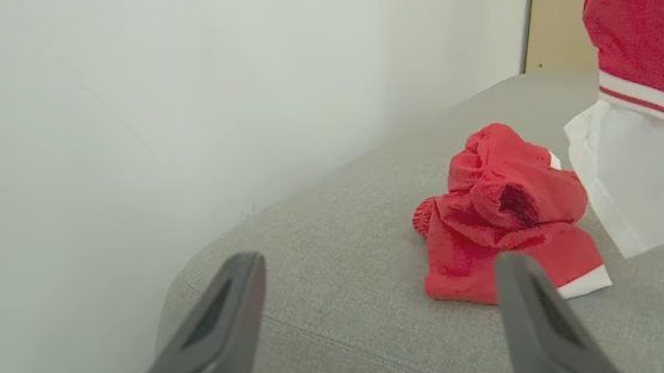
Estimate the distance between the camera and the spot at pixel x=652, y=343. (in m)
The scene depth at the spot at pixel x=652, y=343 is 0.373 meters.
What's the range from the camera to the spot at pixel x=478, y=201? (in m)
The spot at pixel x=478, y=201 sits 0.407 meters from the camera.
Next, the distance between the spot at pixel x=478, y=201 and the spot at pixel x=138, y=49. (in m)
The actual distance between the spot at pixel x=478, y=201 and the spot at pixel x=138, y=49 is close to 0.483 meters.
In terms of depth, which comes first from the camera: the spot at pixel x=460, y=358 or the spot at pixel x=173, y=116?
The spot at pixel x=460, y=358 and the spot at pixel x=173, y=116 differ in depth, and the closer of them is the spot at pixel x=460, y=358.
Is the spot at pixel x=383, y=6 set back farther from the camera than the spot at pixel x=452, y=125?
yes
